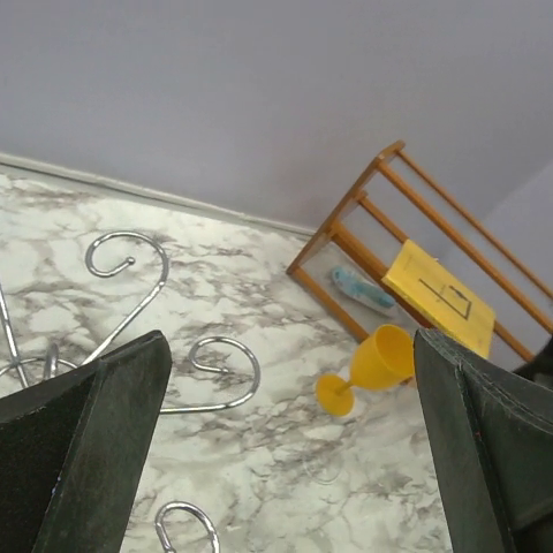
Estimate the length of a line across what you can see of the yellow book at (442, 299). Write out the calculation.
Physical span ≈ 21.3 cm
Edges: (396, 259), (490, 340)
Apparent span = sqrt((490 - 396)^2 + (340 - 259)^2) = 124 px
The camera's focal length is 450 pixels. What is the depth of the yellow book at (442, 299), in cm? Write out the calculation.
Distance from the camera = focal length * physical span / apparent span = 450 * 21.3 / 124 = 77.3 cm
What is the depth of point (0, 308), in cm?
55.6
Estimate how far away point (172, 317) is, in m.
0.683
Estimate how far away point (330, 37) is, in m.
0.657
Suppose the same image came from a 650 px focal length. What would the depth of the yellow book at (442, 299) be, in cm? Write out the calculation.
Distance from the camera = focal length * physical span / apparent span = 650 * 21.3 / 124 = 111.7 cm
